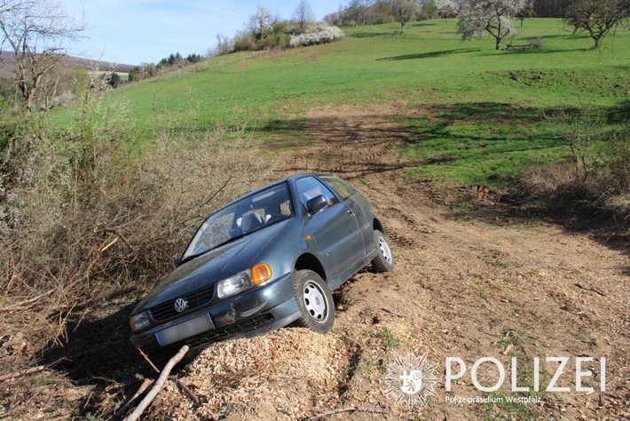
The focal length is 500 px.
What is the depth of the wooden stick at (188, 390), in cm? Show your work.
Edges: (175, 378), (200, 405)
True span ~ 26.9 cm
Apparent span = sqrt((200 - 175)**2 + (405 - 378)**2) = 37 px
Depth = focal length * true span / apparent span = 500 * 26.9 / 37 = 363.5 cm
